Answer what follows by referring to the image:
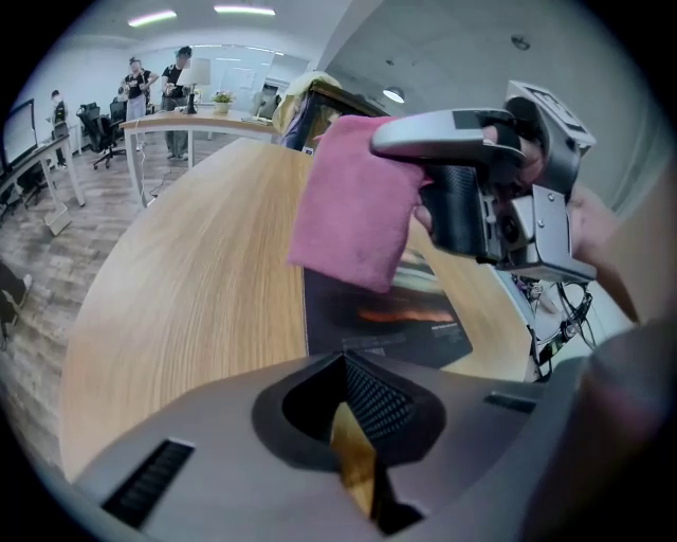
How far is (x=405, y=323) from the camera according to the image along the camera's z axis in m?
0.159

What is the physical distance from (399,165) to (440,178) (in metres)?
0.042

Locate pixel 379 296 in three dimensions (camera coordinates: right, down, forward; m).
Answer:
(0.046, 0.028, 0.169)

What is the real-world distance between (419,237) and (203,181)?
1.456 ft

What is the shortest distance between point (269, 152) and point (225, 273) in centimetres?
40.6

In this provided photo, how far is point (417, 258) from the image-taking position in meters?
0.275

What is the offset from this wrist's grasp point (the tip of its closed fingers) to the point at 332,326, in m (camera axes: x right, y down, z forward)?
(-0.012, -0.008, 0.015)

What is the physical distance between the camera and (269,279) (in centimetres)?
12.9

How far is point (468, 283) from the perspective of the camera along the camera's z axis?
1.091 ft

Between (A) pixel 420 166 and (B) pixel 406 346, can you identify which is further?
(B) pixel 406 346

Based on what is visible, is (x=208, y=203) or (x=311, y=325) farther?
(x=208, y=203)

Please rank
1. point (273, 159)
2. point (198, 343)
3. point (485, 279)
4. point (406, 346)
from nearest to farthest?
point (198, 343)
point (406, 346)
point (273, 159)
point (485, 279)

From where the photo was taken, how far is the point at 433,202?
0.122 meters

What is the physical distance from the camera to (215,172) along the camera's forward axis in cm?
20.0

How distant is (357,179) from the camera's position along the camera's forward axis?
113mm

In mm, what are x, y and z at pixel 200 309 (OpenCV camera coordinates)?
(-95, 27, 89)

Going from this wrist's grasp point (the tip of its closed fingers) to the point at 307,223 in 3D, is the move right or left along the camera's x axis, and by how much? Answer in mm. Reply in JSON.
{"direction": "left", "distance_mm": 30}

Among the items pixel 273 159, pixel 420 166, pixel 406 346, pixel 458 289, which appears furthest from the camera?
pixel 273 159

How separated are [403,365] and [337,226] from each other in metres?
0.097

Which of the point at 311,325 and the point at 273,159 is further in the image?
the point at 273,159

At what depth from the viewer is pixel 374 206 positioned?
11.3cm

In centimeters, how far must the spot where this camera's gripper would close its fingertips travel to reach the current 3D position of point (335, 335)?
1.5

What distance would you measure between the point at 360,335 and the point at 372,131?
0.180 metres

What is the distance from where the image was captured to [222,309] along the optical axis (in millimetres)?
97

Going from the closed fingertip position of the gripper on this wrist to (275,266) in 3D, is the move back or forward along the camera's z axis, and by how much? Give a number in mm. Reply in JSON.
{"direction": "forward", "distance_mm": 30}

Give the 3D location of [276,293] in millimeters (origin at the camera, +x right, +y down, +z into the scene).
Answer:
(-49, 18, 124)
